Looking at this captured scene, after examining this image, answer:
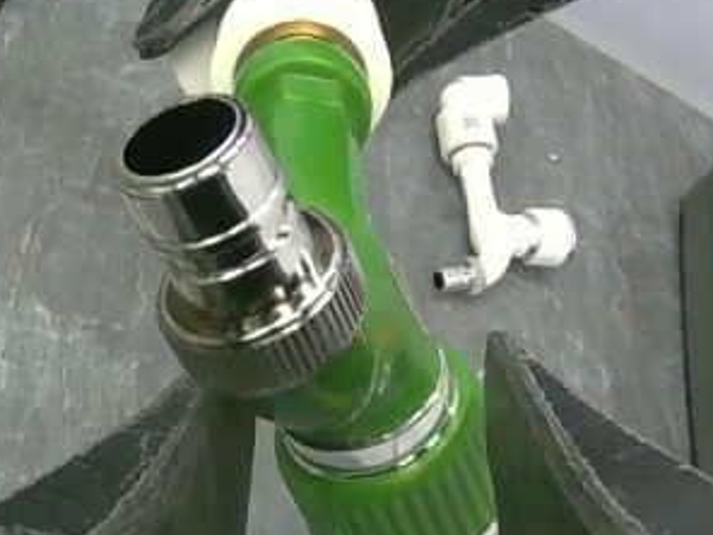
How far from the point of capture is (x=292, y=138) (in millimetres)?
159

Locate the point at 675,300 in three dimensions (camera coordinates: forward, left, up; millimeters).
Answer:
(684, -234, -24)

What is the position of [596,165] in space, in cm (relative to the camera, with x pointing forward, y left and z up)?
(71.3, -18.4, 7.8)

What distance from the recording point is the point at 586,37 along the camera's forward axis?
85.8 cm

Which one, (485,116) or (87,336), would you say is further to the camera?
(485,116)

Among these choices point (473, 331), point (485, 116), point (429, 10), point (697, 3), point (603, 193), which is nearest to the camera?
point (429, 10)

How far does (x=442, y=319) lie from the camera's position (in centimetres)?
56.6

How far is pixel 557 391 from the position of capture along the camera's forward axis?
120mm

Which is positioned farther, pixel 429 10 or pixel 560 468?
pixel 429 10

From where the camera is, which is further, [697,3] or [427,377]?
[697,3]

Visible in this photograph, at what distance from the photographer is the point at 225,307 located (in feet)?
0.34

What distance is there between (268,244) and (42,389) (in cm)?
36.2

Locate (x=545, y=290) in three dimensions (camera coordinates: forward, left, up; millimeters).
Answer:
(621, -125, -15)

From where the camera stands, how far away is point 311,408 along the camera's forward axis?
0.12m

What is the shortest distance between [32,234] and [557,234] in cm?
31.8

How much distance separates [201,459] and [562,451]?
3.8 centimetres

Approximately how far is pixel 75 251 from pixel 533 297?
0.958 feet

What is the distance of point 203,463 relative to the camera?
0.10 meters

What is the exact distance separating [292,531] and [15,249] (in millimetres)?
189

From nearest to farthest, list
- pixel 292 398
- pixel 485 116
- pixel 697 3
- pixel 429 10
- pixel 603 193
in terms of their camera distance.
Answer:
pixel 292 398
pixel 429 10
pixel 485 116
pixel 603 193
pixel 697 3

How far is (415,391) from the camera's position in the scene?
0.14 m

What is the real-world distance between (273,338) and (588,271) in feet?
1.90

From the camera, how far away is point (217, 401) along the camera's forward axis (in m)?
0.12
